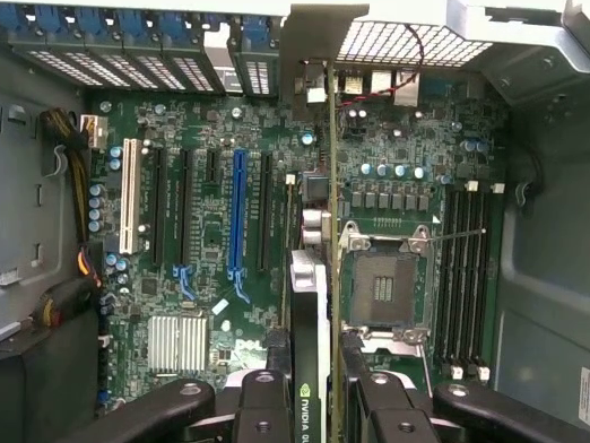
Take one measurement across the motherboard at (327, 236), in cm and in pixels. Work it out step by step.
Real span ~ 30.9 cm
Edges: (103, 250), (500, 226)
Apparent span = sqrt((500 - 103)**2 + (250 - 226)**2) = 398 px
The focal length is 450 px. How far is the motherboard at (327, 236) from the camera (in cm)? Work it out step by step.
Distance = focal length * real span / apparent span = 450 * 30.9 / 398 = 34.9 cm
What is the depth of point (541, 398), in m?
0.29
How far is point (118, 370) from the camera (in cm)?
34.6
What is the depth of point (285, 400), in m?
0.10
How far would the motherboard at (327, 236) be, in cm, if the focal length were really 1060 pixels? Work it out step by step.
Distance = focal length * real span / apparent span = 1060 * 30.9 / 398 = 82.3 cm
